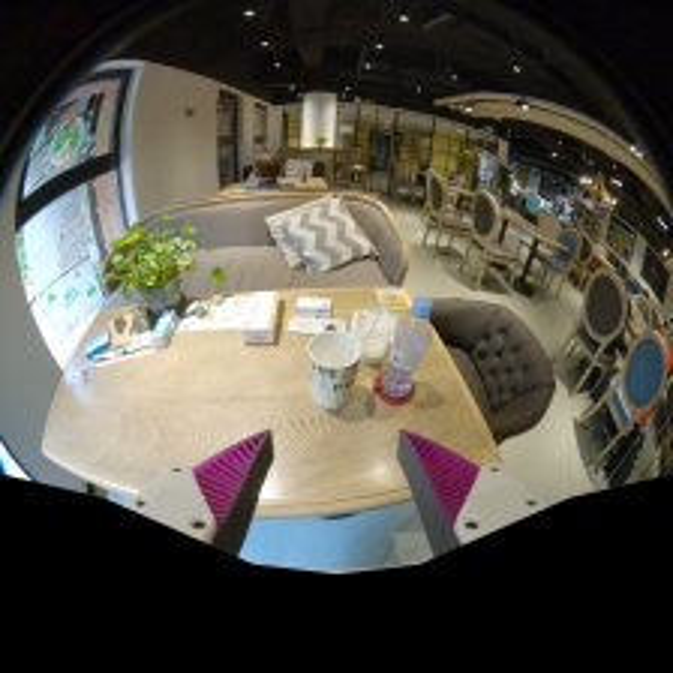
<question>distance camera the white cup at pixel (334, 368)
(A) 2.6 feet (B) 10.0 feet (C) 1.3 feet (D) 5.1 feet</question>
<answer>(C) 1.3 feet</answer>
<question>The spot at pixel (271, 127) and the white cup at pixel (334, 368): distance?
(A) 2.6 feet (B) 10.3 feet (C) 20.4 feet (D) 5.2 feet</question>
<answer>(C) 20.4 feet</answer>
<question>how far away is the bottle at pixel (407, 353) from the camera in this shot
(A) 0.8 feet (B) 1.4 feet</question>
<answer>(B) 1.4 feet</answer>
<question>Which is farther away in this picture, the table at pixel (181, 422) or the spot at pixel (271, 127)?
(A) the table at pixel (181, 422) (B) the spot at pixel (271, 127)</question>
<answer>(B) the spot at pixel (271, 127)</answer>
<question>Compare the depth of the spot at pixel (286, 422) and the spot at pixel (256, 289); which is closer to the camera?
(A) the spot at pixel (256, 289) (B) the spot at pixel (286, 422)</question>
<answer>(B) the spot at pixel (286, 422)</answer>
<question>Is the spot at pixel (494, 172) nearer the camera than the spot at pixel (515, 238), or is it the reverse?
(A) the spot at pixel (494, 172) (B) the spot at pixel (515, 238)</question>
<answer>(B) the spot at pixel (515, 238)</answer>
